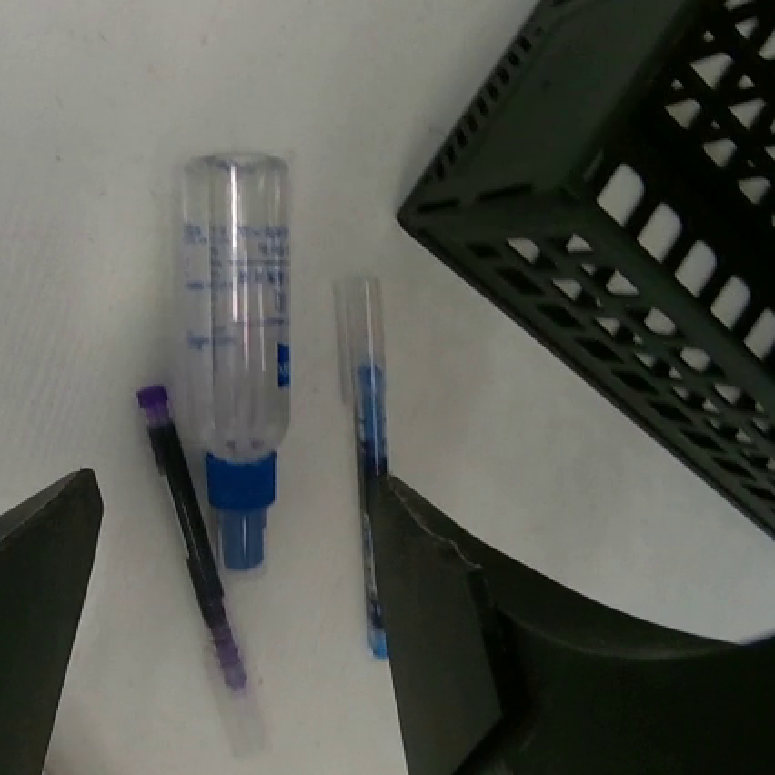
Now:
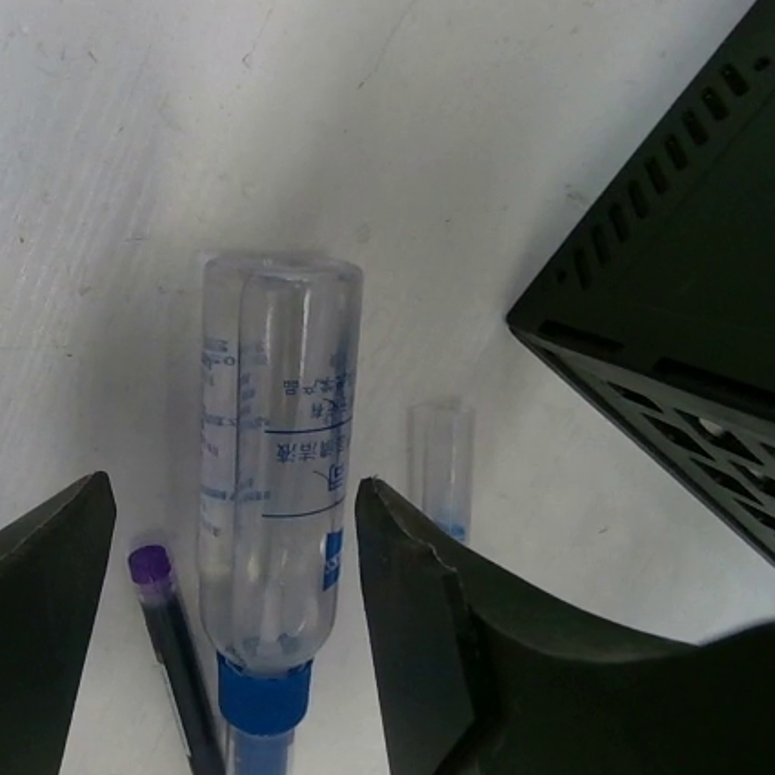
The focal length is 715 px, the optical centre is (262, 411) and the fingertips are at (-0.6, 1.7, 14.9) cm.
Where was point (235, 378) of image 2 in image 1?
[208, 253]
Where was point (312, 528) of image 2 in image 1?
[268, 346]
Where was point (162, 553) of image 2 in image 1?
[161, 389]
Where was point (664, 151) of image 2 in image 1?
[486, 90]
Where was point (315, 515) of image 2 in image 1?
[269, 333]
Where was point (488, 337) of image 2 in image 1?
[385, 231]
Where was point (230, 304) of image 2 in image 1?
[201, 200]
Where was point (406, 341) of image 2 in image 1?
[326, 232]
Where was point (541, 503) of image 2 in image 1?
[439, 358]
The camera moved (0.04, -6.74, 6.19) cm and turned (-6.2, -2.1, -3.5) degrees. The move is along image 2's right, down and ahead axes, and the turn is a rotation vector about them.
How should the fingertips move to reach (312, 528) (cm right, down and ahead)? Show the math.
In image 1: (268, 346)
Lens distortion: small
With the camera's turn undone = (268, 346) rotated by (6.2, 2.1, 3.5) degrees = (301, 268)
Disparity in y = 268 - 528 = -260 px
Pixels from centre = 268 - 411 = -143 px
Depth = (focal length * move down - pixels from centre * move ahead) / disparity = (715 * (-6.74) - (-143) * 6.19) / (-260) = (-4819.1 - (-885.17)) / (-260) = -3933.93 / (-260) = 15.1 cm
Right of the camera = (x - centre x) * depth / focal length = (312 - 262) * 15.1 / 715 = 1.1 cm
Down from the camera = (y - centre y) * depth / focal length = (528 - 411) * 15.1 / 715 = 2.5 cm
Offset = (right, down, depth) - fingertips = (1.1, 2.5, 15.1) - (-0.6, 1.7, 14.9) = (1.7, 0.8, 0.2) cm
Between the fingers? yes
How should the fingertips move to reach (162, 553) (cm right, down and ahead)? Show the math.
In image 1: (161, 389)
Lens distortion: small
With the camera's turn undone = (161, 389) rotated by (6.2, 2.1, 3.5) degrees = (191, 306)
Disparity in y = 306 - 553 = -247 px
Pixels from centre = 306 - 411 = -105 px
Depth = (focal length * move down - pixels from centre * move ahead) / disparity = (715 * (-6.74) - (-105) * 6.19) / (-247) = (-4819.1 - (-649.95)) / (-247) = -4169.15 / (-247) = 16.9 cm
Right of the camera = (x - centre x) * depth / focal length = (162 - 262) * 16.9 / 715 = -2.4 cm
Down from the camera = (y - centre y) * depth / focal length = (553 - 411) * 16.9 / 715 = 3.4 cm
Offset = (right, down, depth) - fingertips = (-2.4, 3.4, 16.9) - (-0.6, 1.7, 14.9) = (-1.8, 1.7, 2.0) cm
Between the fingers? no
